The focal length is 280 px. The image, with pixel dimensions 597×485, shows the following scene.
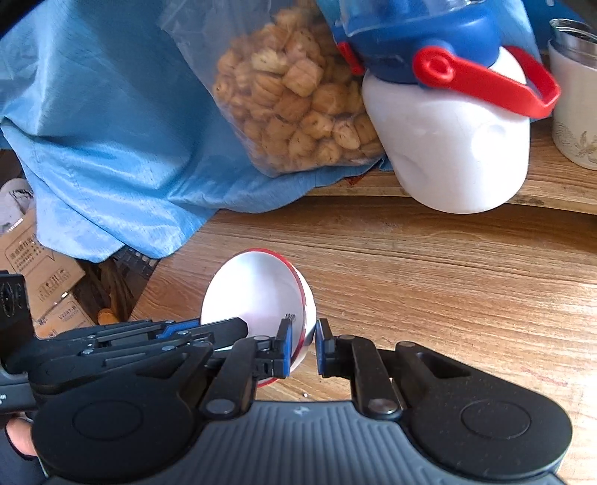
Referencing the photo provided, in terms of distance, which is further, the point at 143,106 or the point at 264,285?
the point at 143,106

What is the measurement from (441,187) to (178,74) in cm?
33.7

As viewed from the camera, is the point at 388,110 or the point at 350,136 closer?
the point at 388,110

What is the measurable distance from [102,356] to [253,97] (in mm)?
218

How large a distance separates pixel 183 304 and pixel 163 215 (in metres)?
0.192

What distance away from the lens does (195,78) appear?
0.959 feet

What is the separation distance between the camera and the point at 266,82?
7.22 inches

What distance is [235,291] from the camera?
0.174 meters

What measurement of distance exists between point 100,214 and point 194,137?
0.217 meters

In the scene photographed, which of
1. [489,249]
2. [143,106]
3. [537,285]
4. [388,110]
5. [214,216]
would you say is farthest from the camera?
[214,216]

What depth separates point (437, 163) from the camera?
0.135m

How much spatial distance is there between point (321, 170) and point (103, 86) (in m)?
0.307

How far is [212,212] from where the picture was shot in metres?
0.480

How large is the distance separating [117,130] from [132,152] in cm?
5.9

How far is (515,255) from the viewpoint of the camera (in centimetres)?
19.0

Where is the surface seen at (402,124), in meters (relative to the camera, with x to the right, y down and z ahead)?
(0.054, -0.073, 0.130)

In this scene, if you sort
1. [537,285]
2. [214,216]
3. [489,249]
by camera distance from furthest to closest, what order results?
1. [214,216]
2. [489,249]
3. [537,285]

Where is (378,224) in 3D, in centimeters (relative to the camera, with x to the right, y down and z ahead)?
(8.1, -3.7, 28.6)

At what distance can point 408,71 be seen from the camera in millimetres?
103

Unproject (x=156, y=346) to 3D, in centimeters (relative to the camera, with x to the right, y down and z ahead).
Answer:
(-7.7, 4.6, 12.7)

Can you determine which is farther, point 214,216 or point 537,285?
point 214,216

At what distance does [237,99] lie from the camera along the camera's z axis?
0.213 metres

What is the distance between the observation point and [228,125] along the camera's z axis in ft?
1.165
